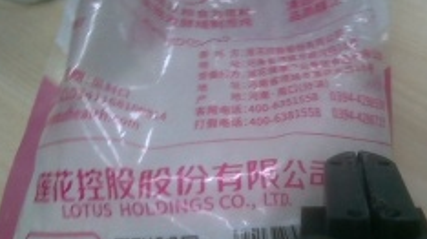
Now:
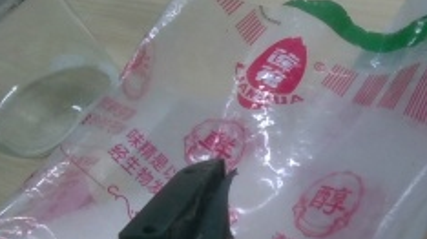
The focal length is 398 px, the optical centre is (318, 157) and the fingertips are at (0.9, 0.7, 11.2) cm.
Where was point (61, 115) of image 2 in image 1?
out of view
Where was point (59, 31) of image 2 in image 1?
out of view
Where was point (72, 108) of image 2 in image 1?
out of view
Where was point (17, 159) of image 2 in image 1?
[0, 1]
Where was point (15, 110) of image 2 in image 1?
out of view
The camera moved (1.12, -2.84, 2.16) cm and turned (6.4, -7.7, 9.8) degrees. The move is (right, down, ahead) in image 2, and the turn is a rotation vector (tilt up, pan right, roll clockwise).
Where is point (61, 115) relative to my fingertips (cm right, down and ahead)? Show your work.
Same point in image 1: out of view, so can't triangulate
Depth ≈ 19.8 cm
Right of the camera = (x − centre x) × depth ÷ focal length = (61 − 318) × 19.8 ÷ 398 = -12.8 cm
Down from the camera = (y − centre y) × depth ÷ focal length = (115 − 157) × 19.8 ÷ 398 = -2.1 cm
Offset = (right, down, depth) − fingertips = (-12.8, -2.1, 19.8) − (0.9, 0.7, 11.2) = (-13.7, -2.8, 8.6) cm
Would closing now pinch that exact spot? no
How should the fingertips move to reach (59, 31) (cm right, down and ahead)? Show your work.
Same point in image 1: out of view, so can't triangulate
Depth ≈ 18.7 cm
Right of the camera = (x − centre x) × depth ÷ focal length = (59 − 318) × 18.7 ÷ 398 = -12.2 cm
Down from the camera = (y − centre y) × depth ÷ focal length = (31 − 157) × 18.7 ÷ 398 = -5.9 cm
Offset = (right, down, depth) − fingertips = (-12.2, -5.9, 18.7) − (0.9, 0.7, 11.2) = (-13.1, -6.6, 7.5) cm
Would closing now pinch that exact spot? no
